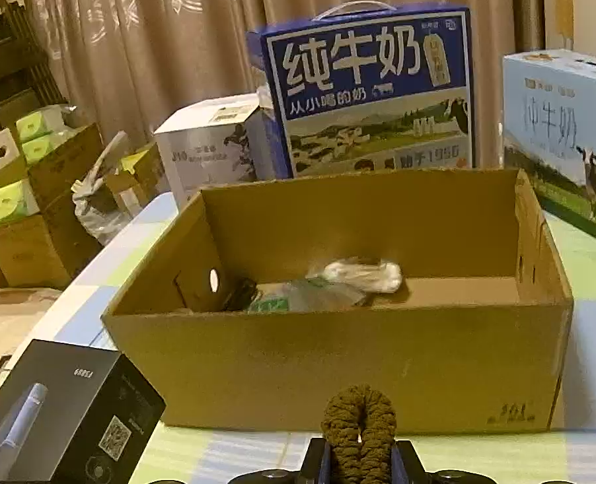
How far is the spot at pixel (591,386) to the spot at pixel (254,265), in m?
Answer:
0.375 m
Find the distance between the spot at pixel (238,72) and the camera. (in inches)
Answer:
66.1 in
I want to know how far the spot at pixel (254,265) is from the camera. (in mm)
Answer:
564 mm
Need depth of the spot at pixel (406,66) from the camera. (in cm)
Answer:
49.0 cm
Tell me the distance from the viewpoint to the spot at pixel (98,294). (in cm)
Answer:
64.6 cm
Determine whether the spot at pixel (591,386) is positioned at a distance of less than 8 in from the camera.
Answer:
No
